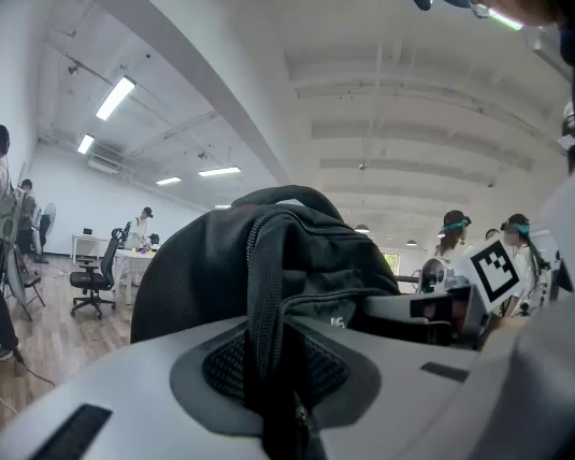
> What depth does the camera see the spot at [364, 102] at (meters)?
2.221 m
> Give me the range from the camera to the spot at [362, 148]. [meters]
3.573 m
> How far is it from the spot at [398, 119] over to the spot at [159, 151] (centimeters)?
606.5 cm
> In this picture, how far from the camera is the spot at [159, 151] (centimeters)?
380.8 cm
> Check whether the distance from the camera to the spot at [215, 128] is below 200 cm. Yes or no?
No
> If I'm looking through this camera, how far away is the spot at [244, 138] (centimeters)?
142.2 cm
